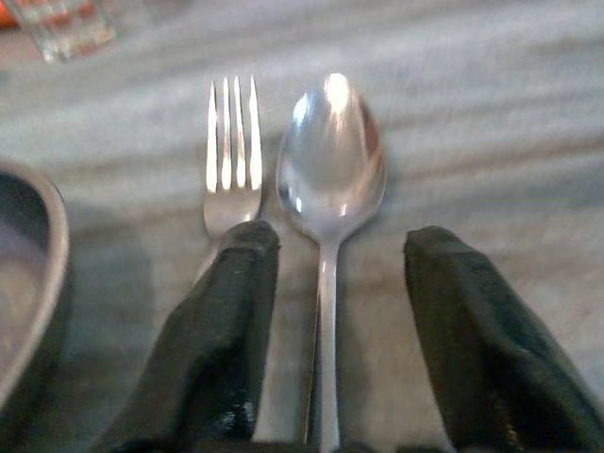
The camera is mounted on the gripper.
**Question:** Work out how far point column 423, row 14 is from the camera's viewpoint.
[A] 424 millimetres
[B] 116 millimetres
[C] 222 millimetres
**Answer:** [C] 222 millimetres

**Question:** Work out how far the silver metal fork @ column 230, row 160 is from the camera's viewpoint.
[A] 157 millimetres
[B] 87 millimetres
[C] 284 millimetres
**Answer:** [A] 157 millimetres

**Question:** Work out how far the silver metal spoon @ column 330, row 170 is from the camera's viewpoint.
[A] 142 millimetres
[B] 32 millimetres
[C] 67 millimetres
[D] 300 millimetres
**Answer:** [A] 142 millimetres

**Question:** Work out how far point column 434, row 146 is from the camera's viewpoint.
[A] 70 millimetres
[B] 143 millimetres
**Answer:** [B] 143 millimetres

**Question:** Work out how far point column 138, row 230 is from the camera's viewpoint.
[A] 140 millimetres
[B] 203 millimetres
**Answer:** [A] 140 millimetres

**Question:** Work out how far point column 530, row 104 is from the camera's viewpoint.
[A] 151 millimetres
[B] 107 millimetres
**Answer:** [A] 151 millimetres

